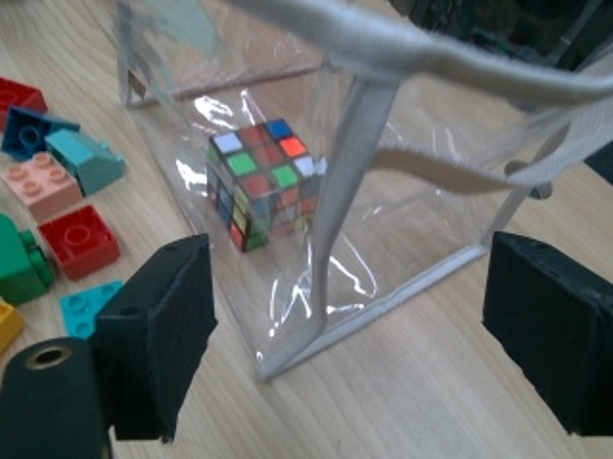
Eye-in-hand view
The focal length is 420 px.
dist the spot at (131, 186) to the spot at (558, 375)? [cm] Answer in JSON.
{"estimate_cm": 28.3}
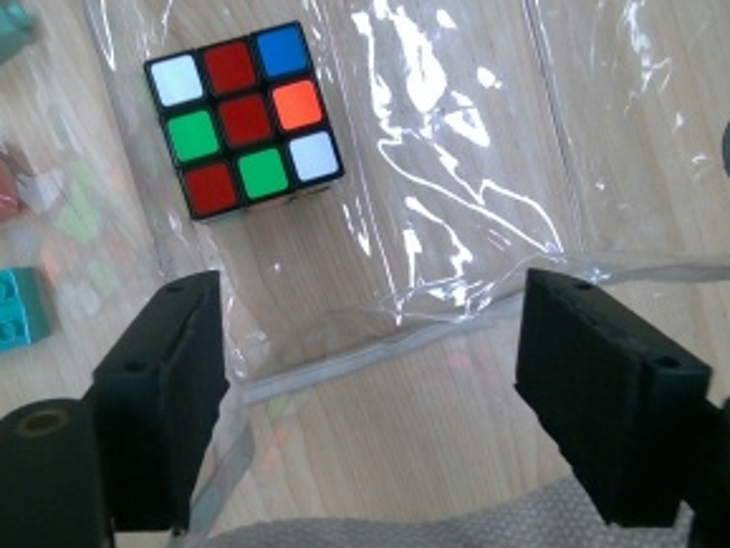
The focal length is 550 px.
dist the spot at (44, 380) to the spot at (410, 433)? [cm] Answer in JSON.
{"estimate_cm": 16.7}
